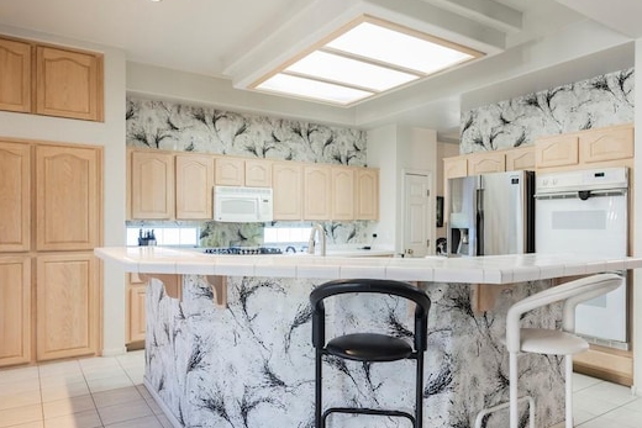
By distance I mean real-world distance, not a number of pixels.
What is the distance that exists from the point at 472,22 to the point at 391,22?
2.53 ft

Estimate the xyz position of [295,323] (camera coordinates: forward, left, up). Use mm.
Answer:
(2195, 129, -555)

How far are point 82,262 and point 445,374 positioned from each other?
3344mm

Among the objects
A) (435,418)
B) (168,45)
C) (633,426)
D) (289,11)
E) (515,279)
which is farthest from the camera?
(168,45)

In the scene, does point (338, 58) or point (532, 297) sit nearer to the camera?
point (532, 297)

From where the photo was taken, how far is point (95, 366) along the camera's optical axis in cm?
370

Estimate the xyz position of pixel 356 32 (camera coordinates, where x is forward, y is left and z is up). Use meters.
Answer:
(3.08, -0.24, 1.25)

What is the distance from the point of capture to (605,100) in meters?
3.96

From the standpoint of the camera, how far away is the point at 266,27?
371 cm

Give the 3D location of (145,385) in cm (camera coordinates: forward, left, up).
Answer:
(322, 132, -129)

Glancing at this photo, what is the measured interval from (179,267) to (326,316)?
0.74 metres

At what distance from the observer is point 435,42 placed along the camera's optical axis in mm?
3268

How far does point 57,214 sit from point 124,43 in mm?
1673

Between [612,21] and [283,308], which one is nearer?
[283,308]

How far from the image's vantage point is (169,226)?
4.93m

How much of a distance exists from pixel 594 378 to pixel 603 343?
1.04 feet

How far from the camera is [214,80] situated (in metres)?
4.99

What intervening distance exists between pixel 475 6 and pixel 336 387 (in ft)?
9.16

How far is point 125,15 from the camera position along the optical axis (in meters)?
3.54

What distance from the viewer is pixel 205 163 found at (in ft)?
15.9

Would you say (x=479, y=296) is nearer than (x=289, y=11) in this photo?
Yes

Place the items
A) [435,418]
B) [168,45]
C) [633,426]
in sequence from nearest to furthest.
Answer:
[435,418]
[633,426]
[168,45]

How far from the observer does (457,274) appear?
1713 mm
